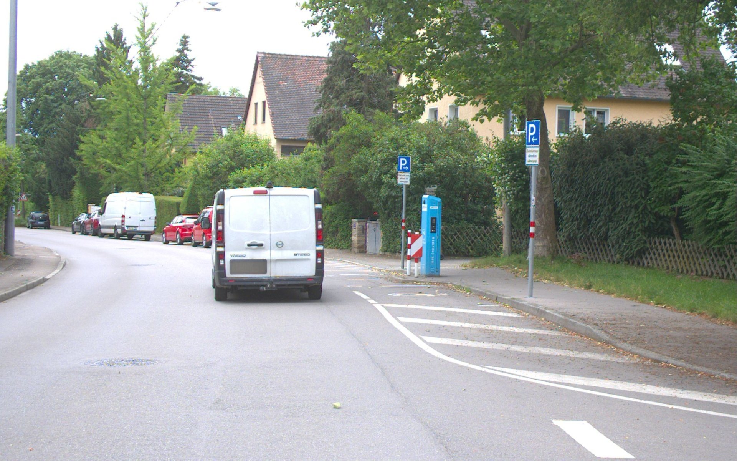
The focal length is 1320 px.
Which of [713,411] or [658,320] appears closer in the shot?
[713,411]

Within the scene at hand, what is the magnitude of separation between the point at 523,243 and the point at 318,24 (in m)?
8.28

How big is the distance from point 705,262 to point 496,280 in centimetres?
480

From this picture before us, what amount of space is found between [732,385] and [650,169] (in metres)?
18.4

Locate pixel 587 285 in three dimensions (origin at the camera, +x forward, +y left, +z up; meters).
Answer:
(25.15, -4.23, -1.13)

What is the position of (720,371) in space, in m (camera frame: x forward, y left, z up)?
(13.20, -3.55, -1.45)

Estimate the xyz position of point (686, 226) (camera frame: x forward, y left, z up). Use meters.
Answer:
(29.85, -7.27, -0.02)

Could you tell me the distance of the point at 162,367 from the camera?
1307 centimetres

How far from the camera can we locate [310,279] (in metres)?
21.4

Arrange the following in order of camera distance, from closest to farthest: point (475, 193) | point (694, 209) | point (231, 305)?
point (231, 305) → point (694, 209) → point (475, 193)

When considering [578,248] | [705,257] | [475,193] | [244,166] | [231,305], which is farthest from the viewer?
[244,166]

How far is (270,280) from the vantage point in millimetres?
21340

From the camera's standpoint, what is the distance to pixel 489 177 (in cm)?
4215

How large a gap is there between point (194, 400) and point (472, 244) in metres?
32.2

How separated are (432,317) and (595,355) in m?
5.16

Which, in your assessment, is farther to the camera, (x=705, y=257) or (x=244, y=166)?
(x=244, y=166)

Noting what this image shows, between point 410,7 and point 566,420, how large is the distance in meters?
19.5

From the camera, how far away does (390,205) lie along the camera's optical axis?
4407 centimetres

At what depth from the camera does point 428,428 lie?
368 inches

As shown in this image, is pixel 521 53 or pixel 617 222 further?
pixel 617 222

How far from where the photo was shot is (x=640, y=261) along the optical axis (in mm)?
30861

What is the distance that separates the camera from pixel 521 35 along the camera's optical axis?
29.0 m

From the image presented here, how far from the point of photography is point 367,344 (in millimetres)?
15634
